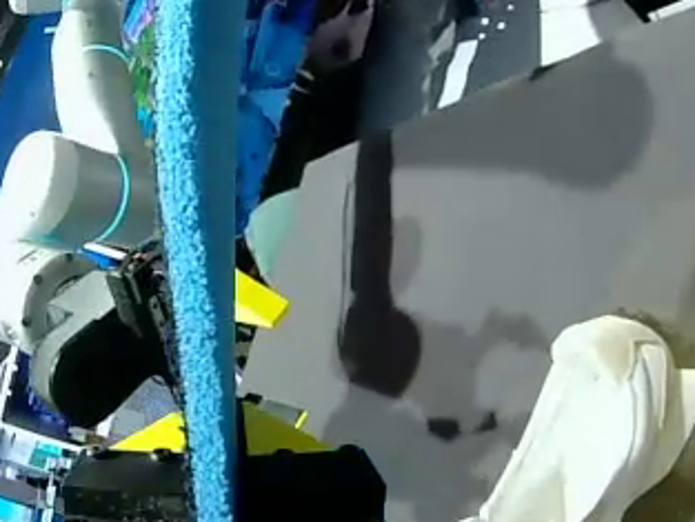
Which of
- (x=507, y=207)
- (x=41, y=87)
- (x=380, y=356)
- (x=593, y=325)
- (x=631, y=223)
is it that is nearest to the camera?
(x=593, y=325)

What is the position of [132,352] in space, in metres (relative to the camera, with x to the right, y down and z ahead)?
(-0.137, 0.061, 0.279)

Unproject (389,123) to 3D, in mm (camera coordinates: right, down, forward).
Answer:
(231, -692, 2331)

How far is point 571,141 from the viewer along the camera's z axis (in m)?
0.396

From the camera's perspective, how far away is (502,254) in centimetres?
44.6

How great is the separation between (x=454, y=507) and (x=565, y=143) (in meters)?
0.343

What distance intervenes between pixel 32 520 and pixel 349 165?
20.379ft

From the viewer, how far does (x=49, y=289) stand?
0.301 m

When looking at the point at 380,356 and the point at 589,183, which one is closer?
the point at 589,183

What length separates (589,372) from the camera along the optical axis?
22.8 cm

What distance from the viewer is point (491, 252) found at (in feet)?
1.503

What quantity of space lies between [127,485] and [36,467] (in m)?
6.759

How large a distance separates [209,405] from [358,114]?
2742mm

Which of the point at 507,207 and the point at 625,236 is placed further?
the point at 507,207

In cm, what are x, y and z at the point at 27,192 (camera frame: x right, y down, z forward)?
(-29.6, -6.3, 36.4)

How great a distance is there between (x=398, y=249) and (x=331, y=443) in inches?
10.43

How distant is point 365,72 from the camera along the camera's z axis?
8.964 feet

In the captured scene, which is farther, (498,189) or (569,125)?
(498,189)

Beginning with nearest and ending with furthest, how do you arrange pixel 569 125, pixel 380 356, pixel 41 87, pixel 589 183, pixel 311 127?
pixel 589 183 → pixel 569 125 → pixel 380 356 → pixel 41 87 → pixel 311 127

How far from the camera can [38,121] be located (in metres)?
1.772

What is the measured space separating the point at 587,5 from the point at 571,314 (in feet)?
1.995

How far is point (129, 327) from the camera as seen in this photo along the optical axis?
0.273 metres

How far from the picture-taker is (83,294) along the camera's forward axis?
0.940 ft
